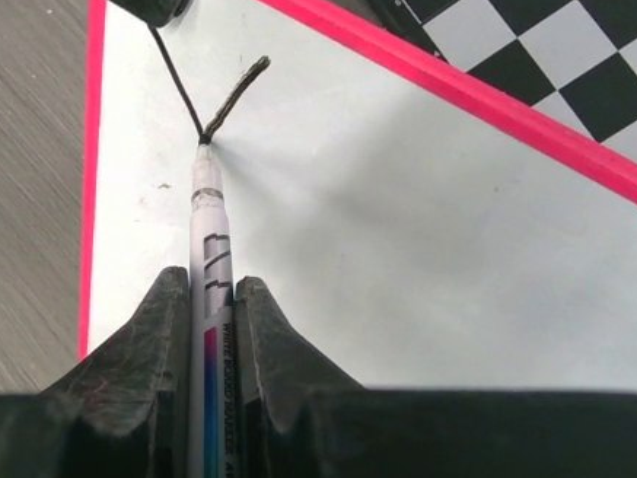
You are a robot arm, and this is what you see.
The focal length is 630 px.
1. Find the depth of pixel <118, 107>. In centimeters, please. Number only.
18.9
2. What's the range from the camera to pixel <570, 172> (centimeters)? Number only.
14.3
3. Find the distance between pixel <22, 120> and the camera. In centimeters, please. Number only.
40.2
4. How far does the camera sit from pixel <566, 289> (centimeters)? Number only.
16.2
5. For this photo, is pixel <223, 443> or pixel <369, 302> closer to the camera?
pixel <223, 443>
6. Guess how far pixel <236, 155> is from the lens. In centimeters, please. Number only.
18.0
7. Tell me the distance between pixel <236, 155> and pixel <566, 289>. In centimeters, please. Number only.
9.2
